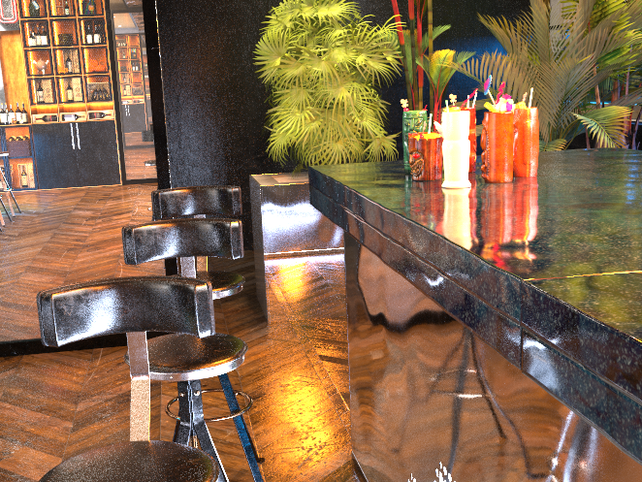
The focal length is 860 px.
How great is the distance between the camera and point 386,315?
264 cm

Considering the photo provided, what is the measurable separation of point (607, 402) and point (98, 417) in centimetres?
328

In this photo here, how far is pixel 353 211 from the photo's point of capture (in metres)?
2.45

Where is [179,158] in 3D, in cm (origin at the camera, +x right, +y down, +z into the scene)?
(-125, -73, 766)

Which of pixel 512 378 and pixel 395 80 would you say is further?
pixel 395 80

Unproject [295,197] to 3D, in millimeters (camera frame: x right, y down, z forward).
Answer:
(-159, -268, 5327)

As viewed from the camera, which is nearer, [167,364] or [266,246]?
[167,364]

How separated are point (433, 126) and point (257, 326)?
1725mm

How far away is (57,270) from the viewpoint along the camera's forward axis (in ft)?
16.2

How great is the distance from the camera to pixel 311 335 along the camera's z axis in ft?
16.8

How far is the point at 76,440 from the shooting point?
3684mm

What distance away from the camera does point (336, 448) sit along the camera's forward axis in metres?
3.50

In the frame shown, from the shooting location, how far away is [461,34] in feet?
26.0

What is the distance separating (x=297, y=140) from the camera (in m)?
5.38

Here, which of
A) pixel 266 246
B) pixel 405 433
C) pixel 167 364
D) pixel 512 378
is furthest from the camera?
pixel 266 246

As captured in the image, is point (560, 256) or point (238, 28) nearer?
point (560, 256)

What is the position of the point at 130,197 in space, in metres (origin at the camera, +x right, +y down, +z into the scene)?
(-1.10, -0.25, 4.94)

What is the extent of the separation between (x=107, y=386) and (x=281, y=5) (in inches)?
104

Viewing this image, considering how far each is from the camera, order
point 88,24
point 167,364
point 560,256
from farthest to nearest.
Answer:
1. point 88,24
2. point 167,364
3. point 560,256

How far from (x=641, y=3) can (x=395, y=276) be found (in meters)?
4.30

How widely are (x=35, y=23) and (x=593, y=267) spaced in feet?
13.4

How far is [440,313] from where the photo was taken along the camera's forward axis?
2082 mm

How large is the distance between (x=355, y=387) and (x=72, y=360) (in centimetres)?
223
